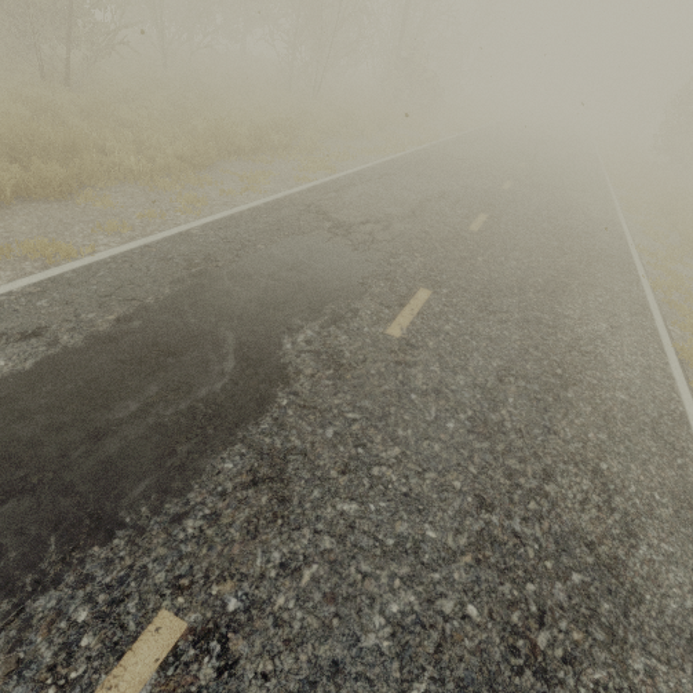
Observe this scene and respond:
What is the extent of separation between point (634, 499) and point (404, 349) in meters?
2.57

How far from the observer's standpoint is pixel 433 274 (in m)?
6.76

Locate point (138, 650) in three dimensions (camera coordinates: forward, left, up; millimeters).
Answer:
(2192, 1035, -1523)

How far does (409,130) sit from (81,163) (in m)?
16.6

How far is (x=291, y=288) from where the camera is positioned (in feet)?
18.3

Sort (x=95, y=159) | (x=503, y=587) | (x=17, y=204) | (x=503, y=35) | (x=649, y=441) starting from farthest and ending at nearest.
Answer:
(x=503, y=35) → (x=95, y=159) → (x=17, y=204) → (x=649, y=441) → (x=503, y=587)

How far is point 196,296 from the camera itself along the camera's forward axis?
5049 mm

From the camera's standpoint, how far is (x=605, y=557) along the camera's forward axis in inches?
127

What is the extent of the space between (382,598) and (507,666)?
0.79m

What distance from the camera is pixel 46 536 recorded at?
2.58m

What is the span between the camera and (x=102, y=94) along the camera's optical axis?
39.7ft

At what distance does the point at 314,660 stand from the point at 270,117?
14.7m

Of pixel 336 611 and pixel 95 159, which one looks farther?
pixel 95 159

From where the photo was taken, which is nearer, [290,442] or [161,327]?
[290,442]

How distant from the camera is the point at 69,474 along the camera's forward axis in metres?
2.93

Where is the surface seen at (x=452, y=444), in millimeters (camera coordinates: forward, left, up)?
(3832, -940, -867)

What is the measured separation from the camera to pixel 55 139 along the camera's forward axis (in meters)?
7.61

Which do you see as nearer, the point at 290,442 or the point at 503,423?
the point at 290,442

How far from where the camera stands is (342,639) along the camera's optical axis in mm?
2400

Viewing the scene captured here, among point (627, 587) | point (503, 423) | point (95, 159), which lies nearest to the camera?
point (627, 587)

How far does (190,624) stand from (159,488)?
927mm

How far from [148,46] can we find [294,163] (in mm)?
18616

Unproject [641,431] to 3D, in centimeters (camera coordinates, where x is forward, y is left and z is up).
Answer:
(463, -319, -93)
